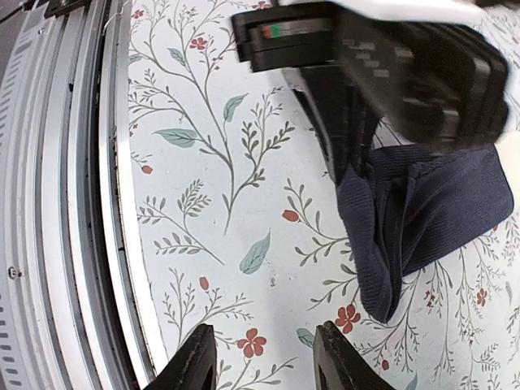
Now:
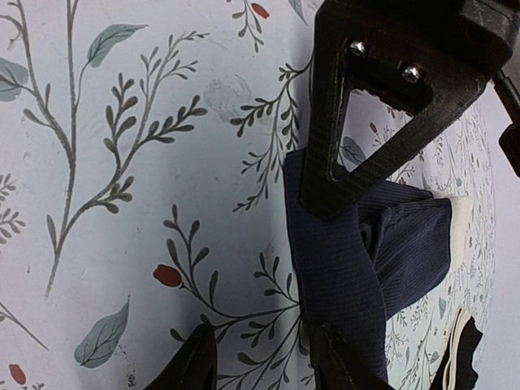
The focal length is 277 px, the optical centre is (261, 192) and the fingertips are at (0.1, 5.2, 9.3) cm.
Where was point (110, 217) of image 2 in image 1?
[255, 189]
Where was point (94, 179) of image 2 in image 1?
[244, 173]
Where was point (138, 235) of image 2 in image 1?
[271, 196]
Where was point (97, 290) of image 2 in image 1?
[251, 227]
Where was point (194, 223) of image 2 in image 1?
[301, 185]
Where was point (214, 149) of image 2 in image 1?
[304, 146]
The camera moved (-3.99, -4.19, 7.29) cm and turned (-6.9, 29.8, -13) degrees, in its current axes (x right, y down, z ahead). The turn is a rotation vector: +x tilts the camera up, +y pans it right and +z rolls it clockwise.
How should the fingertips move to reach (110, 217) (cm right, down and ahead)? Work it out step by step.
Same point in image 1: (255, 189)
Lens distortion: large, but it has little effect on this depth
With the camera's turn undone = (255, 189) rotated by (6.9, -29.8, 13) degrees = (100, 132)
Shift in y = 132 - 217 = -85 px
Pixels from centre = 132 - 192 = -60 px
Depth = (focal length · move down - pixels from centre · move ahead) / shift = (277 · (-4.19) - (-60) · 7.29) / (-85) = (-1160.63 - (-437.4)) / (-85) = -723.23 / (-85) = 8.5 cm
Right of the camera ≈ -5.2 cm
Down from the camera ≈ 0.8 cm
From the fingertips = (right, down, depth) - fingertips = (-5.2, 0.8, 8.5) - (0.1, 5.2, 9.3) = (-5.3, -4.4, -0.8) cm
Between the fingers? no
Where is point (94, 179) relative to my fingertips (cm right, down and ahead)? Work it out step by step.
Same point in image 1: (244, 173)
Lens distortion: large, but it has little effect on this depth
With the camera's turn undone = (244, 173) rotated by (6.9, -29.8, 13) degrees = (89, 109)
Shift in y = 109 - 179 = -70 px
Pixels from centre = 109 - 192 = -83 px
Depth = (focal length · move down - pixels from centre · move ahead) / shift = (277 · (-4.19) - (-83) · 7.29) / (-70) = (-1160.63 - (-605.07)) / (-70) = -555.56 / (-70) = 7.9 cm
Right of the camera ≈ -5.4 cm
Down from the camera ≈ -0.4 cm
From the fingertips = (right, down, depth) - fingertips = (-5.4, -0.4, 7.9) - (0.1, 5.2, 9.3) = (-5.5, -5.6, -1.4) cm
Between the fingers? no
